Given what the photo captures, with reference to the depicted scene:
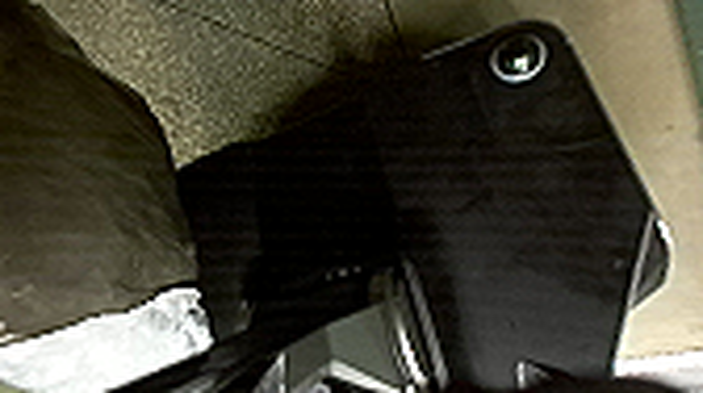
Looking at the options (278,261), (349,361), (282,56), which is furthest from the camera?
(282,56)

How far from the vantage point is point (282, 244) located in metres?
0.518

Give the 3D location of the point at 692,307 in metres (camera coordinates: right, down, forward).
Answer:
(0.508, 0.165, 0.560)

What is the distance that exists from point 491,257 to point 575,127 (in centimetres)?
15.7

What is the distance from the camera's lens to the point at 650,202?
13.58 inches

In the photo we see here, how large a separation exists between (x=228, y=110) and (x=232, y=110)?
10mm

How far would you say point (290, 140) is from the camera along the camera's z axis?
0.554m

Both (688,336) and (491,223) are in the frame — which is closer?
(491,223)

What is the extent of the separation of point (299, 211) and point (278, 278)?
0.095 m

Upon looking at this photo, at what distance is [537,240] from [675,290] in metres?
0.372

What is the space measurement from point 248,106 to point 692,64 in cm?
77.5

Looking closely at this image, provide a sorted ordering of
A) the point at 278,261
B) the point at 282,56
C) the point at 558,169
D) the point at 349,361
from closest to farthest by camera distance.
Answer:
the point at 349,361 < the point at 558,169 < the point at 278,261 < the point at 282,56

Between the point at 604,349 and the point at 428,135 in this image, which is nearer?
the point at 604,349

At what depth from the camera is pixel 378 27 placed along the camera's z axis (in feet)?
2.361

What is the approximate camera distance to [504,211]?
39.7cm

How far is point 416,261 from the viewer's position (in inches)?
16.24

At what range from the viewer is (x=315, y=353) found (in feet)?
0.838

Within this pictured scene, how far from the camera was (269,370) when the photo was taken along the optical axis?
13.1cm

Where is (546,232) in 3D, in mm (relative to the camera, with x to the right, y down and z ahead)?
(195, 35, 377)

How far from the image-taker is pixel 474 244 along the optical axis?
399 millimetres

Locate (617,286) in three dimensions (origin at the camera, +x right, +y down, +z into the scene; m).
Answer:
(0.242, 0.082, 0.343)

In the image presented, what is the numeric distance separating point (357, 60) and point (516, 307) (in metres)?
0.550
